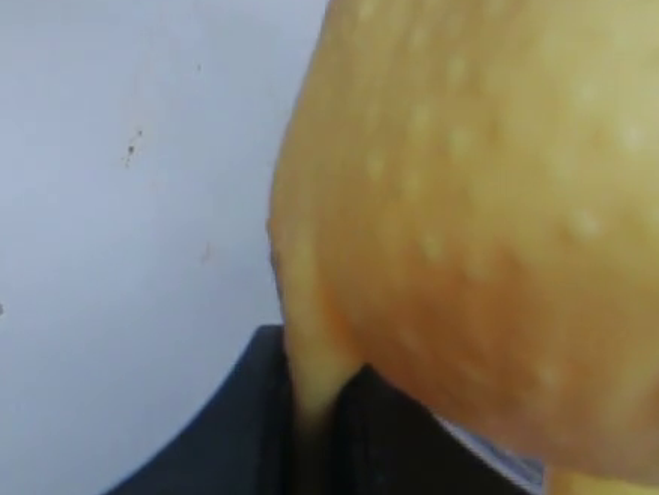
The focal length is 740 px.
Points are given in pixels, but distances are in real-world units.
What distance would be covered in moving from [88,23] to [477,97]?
1.204ft

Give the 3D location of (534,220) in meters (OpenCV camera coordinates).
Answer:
(0.020, -0.003, 0.072)

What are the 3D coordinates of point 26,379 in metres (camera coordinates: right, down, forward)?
(-0.142, 0.062, 0.346)

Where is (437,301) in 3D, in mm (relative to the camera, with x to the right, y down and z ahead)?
(11, 6, 80)

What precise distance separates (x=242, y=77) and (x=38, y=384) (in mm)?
174

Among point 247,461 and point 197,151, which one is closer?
point 247,461

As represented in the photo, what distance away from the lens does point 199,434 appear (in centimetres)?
8.3

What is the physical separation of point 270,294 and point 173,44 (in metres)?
0.144

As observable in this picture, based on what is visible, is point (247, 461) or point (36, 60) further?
point (36, 60)

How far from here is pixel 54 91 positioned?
38.8 cm

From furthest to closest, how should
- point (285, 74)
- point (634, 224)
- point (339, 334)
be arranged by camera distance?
point (285, 74), point (339, 334), point (634, 224)

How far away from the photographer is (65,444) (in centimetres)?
33.2

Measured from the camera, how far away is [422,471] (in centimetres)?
7.5

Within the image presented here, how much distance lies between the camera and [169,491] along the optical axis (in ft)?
0.228

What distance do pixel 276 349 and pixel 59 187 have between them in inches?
11.74

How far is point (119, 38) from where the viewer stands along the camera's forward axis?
1.263 feet

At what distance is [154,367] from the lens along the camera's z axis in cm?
33.0

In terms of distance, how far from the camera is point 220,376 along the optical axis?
1.051ft

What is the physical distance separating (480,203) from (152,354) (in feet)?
0.917

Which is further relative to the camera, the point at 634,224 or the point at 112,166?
the point at 112,166

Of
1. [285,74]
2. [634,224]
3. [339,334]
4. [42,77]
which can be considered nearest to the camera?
[634,224]

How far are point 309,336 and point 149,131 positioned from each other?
291 millimetres

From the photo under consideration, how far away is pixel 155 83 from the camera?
0.371 m
